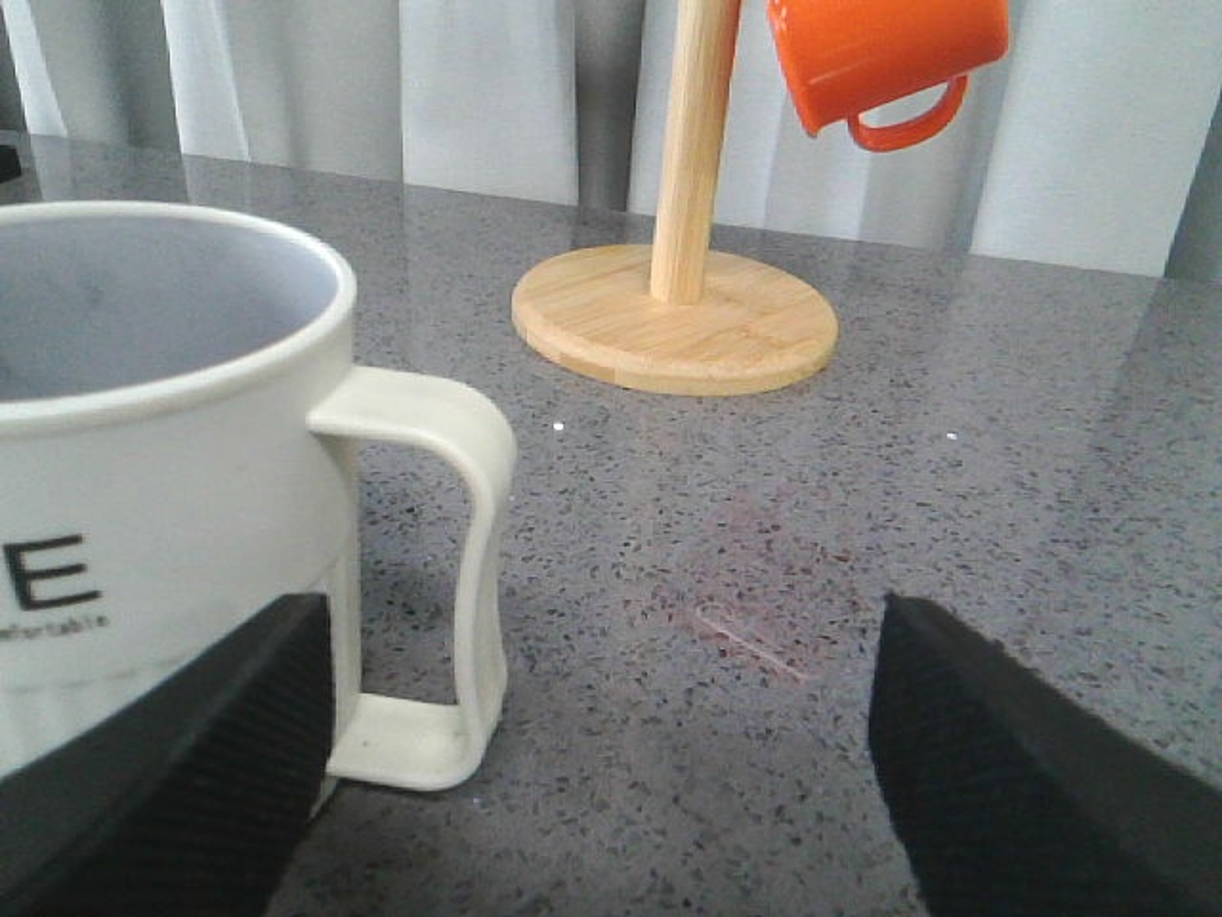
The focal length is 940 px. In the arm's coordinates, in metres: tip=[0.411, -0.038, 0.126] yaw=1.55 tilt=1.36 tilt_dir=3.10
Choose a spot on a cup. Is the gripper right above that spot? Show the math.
Cup: pixel (188, 405)
Spot straight below the gripper: below the image
Error right in the image ≈ -0.055 m
Error up in the image ≈ 0.019 m
Image right, in the arm's axes = (cos(yaw), sin(yaw)) = (cos(1.55), sin(1.55)) = (0.021, 1.000)
Image up, in the arm's axes = (-sin(yaw), cos(yaw)) = (-1.000, 0.021)
Move = error right × image right + error up × image up = -0.055 × (0.021, 1.000) + 0.019 × (-1.000, 0.021) = (-0.020, -0.055) m
Goal = tip + move = (0.411, -0.038) + (-0.020, -0.055) = (0.391, -0.093) m
Length of the move = √((-0.020)² + (-0.055)²) = 0.059 m
Lined up (within 0.02 m)? 0.059 ≥ 0.02, so no
